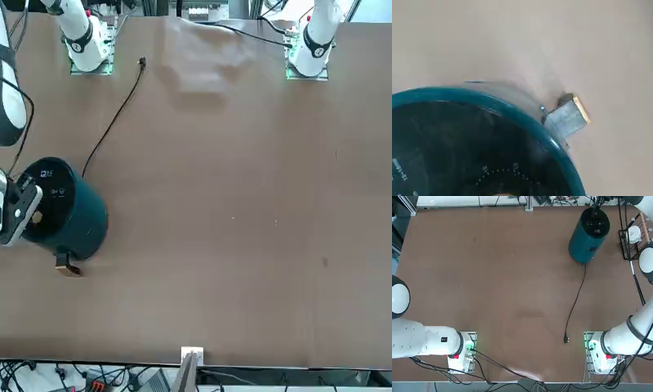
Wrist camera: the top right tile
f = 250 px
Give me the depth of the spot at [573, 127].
approx. 29.5 cm

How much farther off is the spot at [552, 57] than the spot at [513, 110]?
approx. 25.7 cm

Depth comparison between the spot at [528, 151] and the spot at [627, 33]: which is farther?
the spot at [627, 33]

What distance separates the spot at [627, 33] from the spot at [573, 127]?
approx. 22.1 cm

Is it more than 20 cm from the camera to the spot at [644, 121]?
yep

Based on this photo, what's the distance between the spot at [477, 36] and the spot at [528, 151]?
approx. 30.6 cm

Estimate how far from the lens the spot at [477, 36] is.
approx. 42.9 cm

